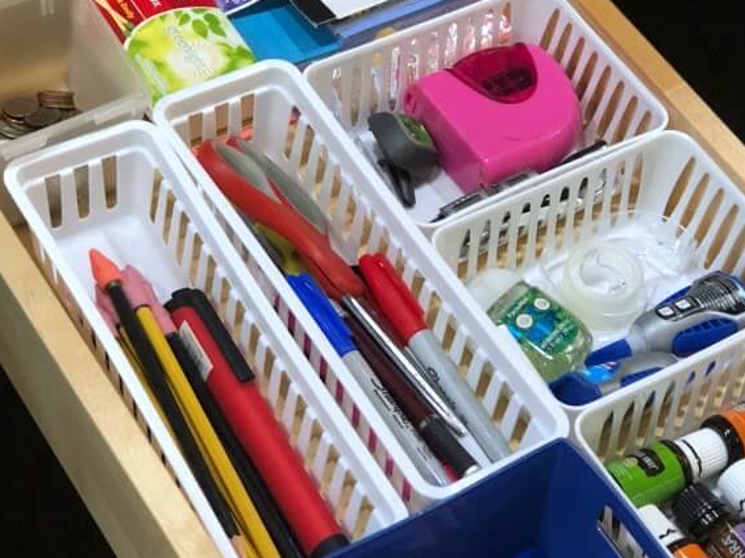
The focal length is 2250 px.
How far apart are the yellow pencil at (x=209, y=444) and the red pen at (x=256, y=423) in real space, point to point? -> 2.4 cm.
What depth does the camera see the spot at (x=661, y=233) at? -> 120.1 cm.
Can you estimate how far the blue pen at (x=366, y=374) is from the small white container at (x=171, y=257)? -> 13.2 cm.
